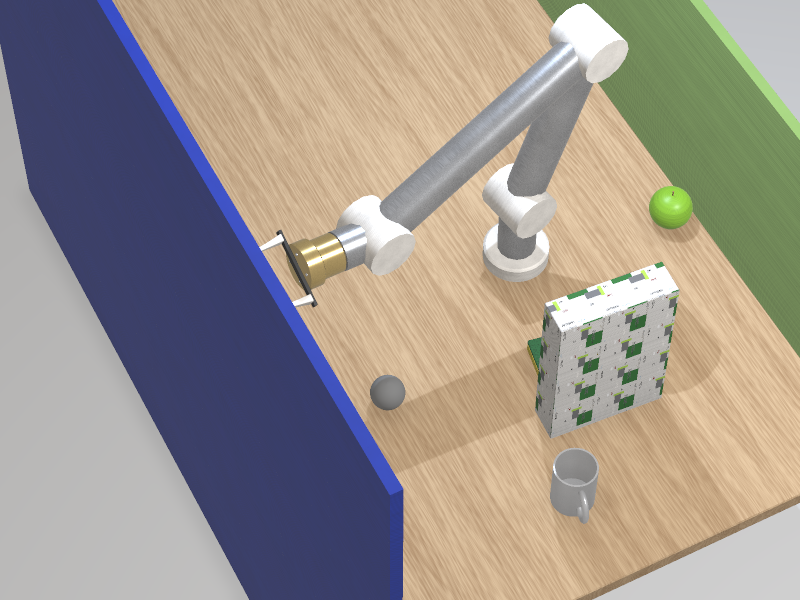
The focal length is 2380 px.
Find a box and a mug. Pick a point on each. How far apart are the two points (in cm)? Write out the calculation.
Box: at (605, 349), depth ≈ 363.1 cm
Mug: at (574, 483), depth ≈ 373.0 cm
Gap in the image plane ≈ 21.6 cm
Depth gap = 373.0 - 363.1 = 9.9 cm
Total distance = sqrt(gap in the image plane^2 + depth gap^2) = sqrt(21.6^2 + 9.9^2) = 23.8 cm
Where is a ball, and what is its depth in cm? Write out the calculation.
Position in the image: (387, 392)
Opposite edges: (370, 392), (404, 392)
Apparent size = 404 - 370 = 34 px
Real size ≈ 5.4 cm
Depth = focal length * real size / apparent size = 2380 * 5.4 / 34 = 378.0 cm
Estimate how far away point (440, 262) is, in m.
3.98
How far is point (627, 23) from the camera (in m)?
4.43
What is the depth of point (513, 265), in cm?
393.6
